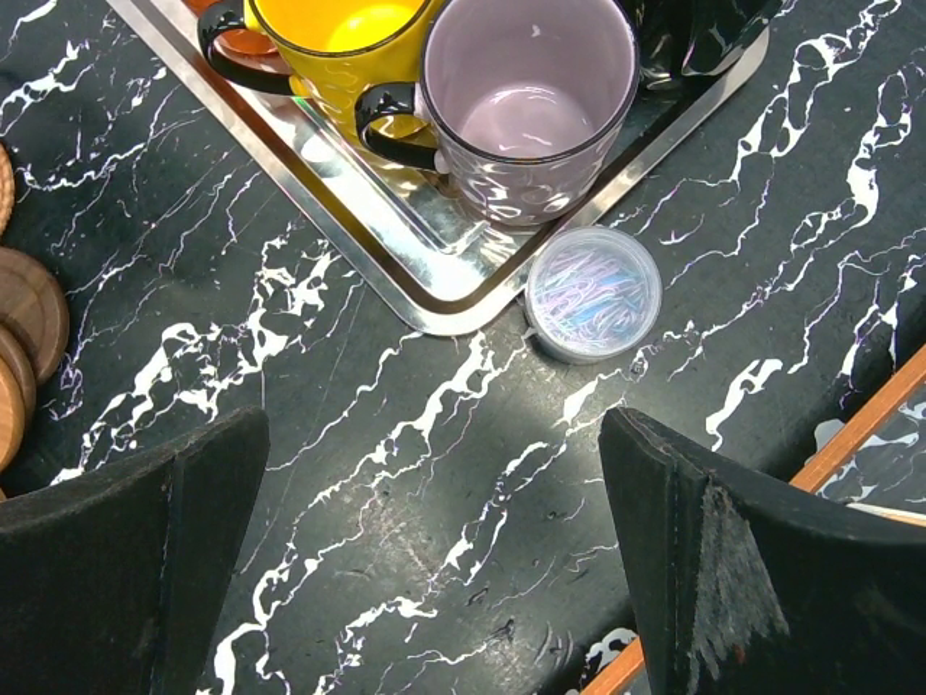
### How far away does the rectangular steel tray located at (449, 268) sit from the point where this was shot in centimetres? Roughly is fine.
31 cm

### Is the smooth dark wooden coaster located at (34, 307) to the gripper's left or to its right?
Left

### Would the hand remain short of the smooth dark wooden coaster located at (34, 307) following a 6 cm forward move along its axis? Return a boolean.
True

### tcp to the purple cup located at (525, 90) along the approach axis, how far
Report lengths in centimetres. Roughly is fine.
22 cm

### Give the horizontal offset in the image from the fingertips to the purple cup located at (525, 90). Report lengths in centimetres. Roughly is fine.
5 cm right

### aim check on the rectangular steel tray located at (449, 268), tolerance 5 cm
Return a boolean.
False

